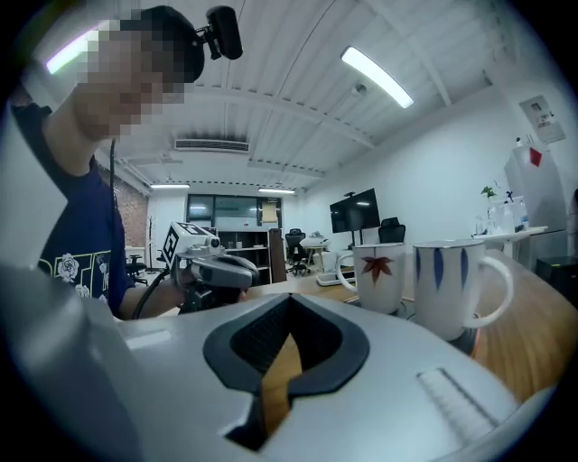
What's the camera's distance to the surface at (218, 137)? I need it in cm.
about 226.4 centimetres
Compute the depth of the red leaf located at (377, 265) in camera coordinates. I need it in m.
about 0.148 metres
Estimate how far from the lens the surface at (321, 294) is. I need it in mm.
about 292 millimetres
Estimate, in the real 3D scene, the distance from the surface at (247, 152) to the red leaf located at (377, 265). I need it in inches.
about 113.2 inches
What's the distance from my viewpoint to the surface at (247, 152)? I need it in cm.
about 240.1 centimetres
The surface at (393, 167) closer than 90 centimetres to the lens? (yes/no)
no
